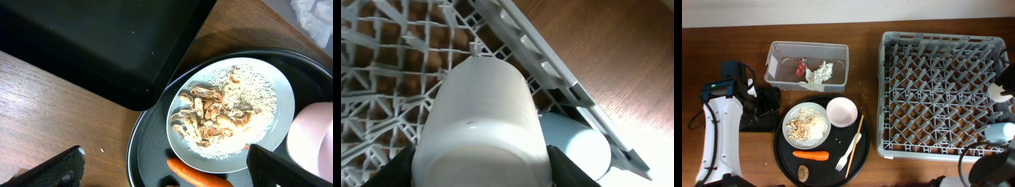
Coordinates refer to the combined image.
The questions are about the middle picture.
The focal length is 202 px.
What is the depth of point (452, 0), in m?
0.303
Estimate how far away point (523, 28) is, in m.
0.224
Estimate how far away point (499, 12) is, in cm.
24.4
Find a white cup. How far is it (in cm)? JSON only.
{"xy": [481, 121], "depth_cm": 7.0}
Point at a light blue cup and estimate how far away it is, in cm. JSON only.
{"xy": [575, 146], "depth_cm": 19.8}
